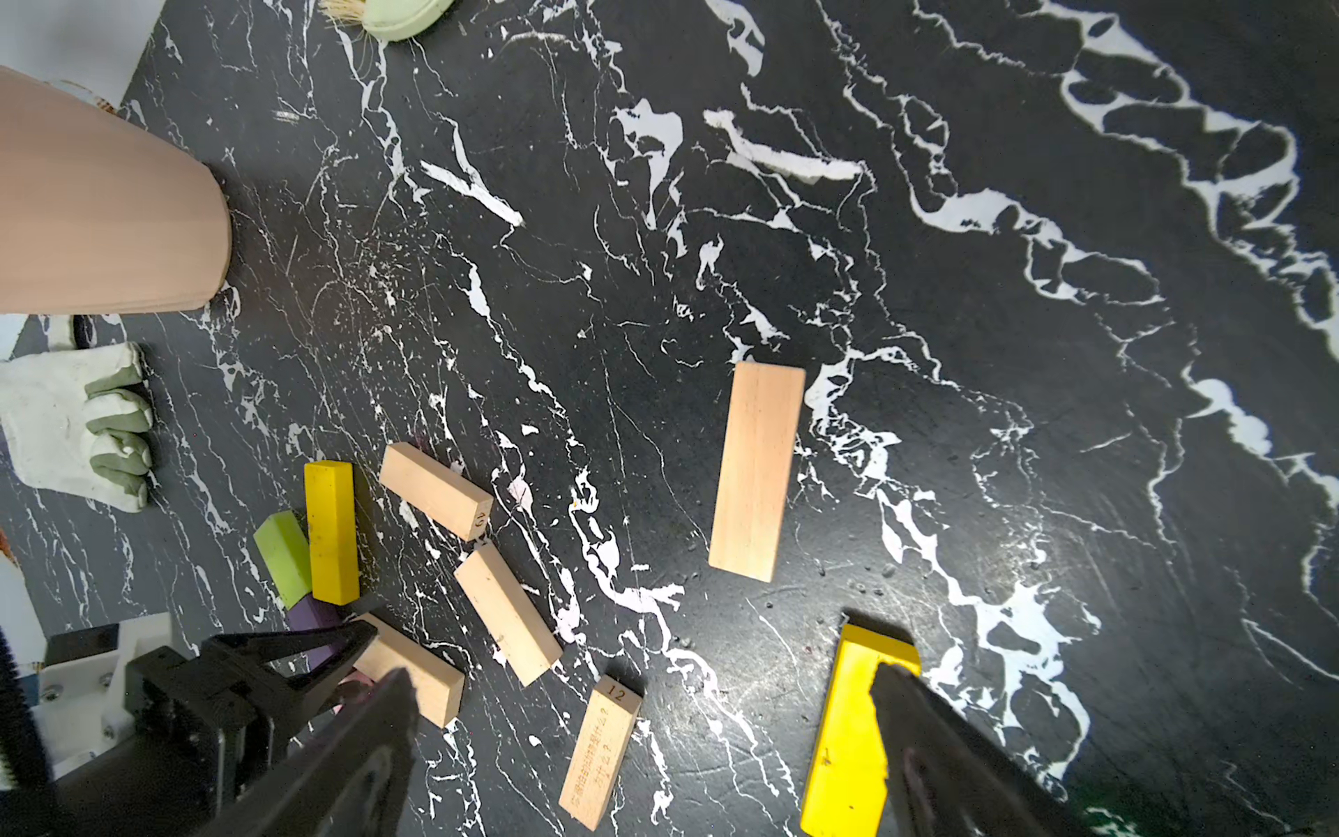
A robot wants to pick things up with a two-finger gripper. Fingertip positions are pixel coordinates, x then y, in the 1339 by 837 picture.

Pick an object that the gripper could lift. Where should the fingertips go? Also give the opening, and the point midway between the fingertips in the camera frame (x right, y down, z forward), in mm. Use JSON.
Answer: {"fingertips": [[414, 531], [448, 425]], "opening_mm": 74, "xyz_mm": [-138, 33, 294]}

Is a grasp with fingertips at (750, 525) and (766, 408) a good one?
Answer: No

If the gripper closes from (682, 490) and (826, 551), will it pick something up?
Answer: Yes

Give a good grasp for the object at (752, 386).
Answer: [[704, 455], [816, 480]]

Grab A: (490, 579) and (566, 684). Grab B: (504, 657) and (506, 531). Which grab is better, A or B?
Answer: B

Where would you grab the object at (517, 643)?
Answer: [[475, 618], [567, 615]]

